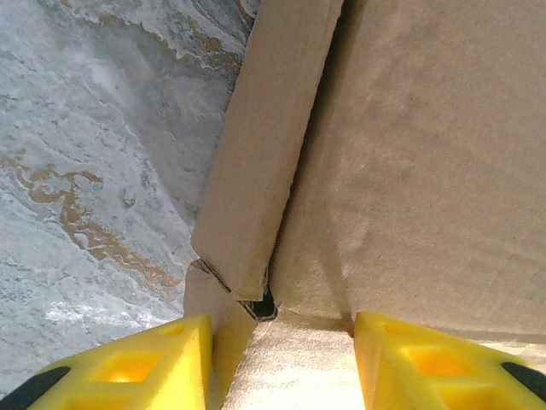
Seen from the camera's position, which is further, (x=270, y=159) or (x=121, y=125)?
(x=121, y=125)

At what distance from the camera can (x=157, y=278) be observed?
13.0cm

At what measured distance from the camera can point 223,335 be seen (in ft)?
0.30

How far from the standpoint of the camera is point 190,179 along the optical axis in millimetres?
127

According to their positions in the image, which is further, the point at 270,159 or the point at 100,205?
the point at 100,205

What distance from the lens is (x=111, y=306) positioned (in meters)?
0.12

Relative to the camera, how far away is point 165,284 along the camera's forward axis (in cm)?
13.2

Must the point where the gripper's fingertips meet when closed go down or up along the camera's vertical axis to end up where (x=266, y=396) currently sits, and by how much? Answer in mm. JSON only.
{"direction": "down", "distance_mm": 20}

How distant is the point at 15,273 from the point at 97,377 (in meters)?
0.07

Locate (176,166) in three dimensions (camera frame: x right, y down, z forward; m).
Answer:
(-0.037, -0.015, 0.124)

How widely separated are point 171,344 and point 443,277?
0.300 feet

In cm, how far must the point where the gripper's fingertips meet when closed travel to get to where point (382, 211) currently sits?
4.4

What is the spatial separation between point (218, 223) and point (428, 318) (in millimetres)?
80

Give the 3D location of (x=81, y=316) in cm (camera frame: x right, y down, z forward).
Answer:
(-7.1, 4.0, 12.1)

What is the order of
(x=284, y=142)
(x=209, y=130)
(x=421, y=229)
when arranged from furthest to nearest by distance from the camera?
1. (x=209, y=130)
2. (x=421, y=229)
3. (x=284, y=142)

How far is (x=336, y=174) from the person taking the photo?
85 millimetres

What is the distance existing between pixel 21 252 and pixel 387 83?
0.12 metres

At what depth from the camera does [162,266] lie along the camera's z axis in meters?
0.13

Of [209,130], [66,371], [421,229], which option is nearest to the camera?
[66,371]

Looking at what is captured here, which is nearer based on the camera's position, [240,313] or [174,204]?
[240,313]

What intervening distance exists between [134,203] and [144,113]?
32 mm

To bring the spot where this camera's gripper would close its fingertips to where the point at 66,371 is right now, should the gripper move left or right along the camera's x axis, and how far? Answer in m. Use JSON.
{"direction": "left", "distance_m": 0.041}

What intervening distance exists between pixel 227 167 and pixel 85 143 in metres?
0.05

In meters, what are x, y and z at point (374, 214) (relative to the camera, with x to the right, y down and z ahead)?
(0.027, 0.003, 0.094)

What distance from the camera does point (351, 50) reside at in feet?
0.26

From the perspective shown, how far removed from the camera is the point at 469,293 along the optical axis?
0.409 feet

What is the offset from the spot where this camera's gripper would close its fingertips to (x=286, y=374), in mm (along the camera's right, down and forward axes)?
(1, 14, 4)
